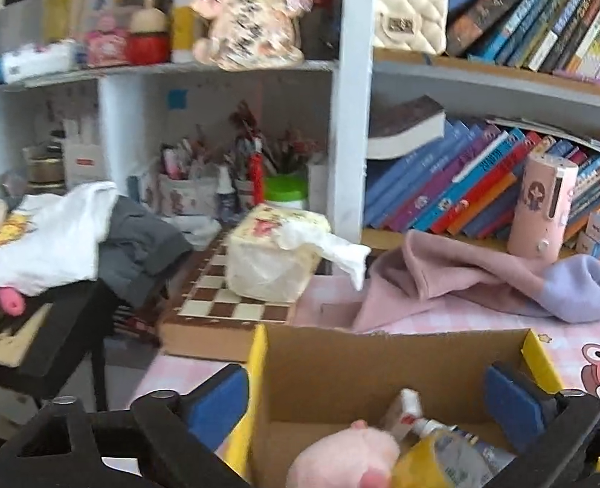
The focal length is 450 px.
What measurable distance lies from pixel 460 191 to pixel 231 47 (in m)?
0.417

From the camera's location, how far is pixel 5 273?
0.539 meters

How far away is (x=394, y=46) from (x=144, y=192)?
0.527m

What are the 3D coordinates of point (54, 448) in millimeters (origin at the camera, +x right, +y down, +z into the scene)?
(-55, 42, 79)

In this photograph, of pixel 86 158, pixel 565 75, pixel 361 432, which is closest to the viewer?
pixel 361 432

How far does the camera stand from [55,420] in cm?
8.2

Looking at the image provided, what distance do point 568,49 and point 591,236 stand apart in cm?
31.5

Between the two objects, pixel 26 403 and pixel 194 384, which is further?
pixel 26 403

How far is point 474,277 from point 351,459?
36.7 centimetres

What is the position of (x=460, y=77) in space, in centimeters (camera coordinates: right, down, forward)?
(24.9, -27.0, 65.4)

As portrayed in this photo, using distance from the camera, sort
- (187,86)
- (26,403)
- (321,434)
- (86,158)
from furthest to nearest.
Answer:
(26,403) → (187,86) → (86,158) → (321,434)

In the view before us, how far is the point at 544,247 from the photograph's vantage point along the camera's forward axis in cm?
61.4

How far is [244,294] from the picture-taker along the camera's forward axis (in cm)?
52.3

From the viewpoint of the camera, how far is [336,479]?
273 mm

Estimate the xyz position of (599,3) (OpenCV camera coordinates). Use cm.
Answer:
(46.0, -39.9, 52.7)

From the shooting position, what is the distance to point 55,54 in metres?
0.718

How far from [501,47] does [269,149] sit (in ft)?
1.489

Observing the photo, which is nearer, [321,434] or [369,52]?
[321,434]

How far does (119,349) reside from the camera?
3.140 feet

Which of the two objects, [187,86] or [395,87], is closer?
[395,87]

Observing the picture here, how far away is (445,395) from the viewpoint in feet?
1.261

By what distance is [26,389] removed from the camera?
0.461 metres

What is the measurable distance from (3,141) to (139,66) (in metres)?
0.501
